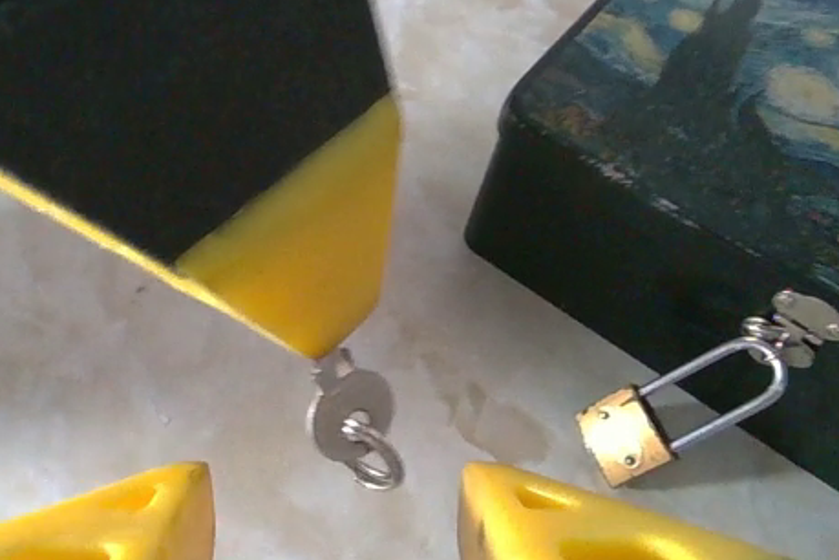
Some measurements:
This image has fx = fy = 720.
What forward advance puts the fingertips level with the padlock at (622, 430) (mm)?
133 mm.
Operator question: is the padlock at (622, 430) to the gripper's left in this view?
Nope
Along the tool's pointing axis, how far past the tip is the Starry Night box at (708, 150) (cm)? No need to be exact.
It's 17 cm.
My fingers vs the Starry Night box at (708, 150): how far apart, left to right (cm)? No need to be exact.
It's 13 cm to the right.
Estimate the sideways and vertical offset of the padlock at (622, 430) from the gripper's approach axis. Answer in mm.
Move the gripper 105 mm to the right and 107 mm down.
